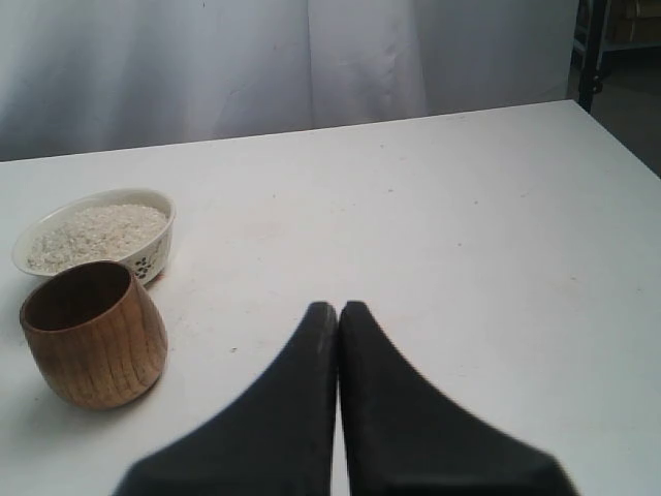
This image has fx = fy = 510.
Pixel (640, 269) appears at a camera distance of 39.0 centimetres.
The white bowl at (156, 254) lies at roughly 41.2 centimetres from the camera.
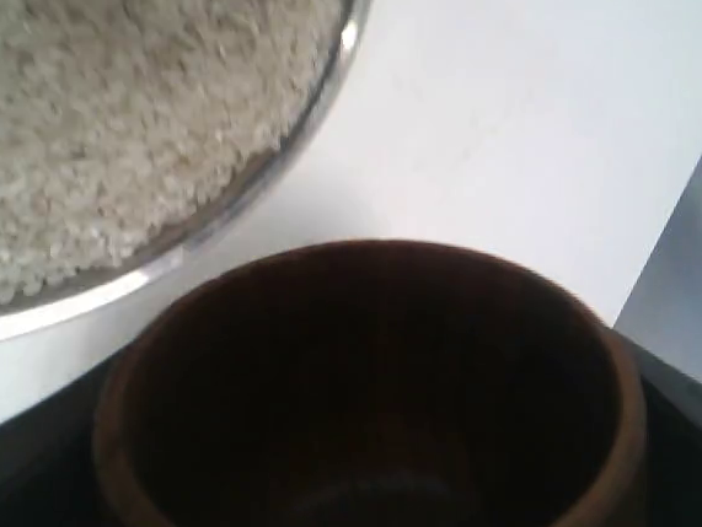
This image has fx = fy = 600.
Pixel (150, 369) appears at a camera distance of 9.5 centimetres.
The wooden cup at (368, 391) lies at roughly 13.3 centimetres from the camera.
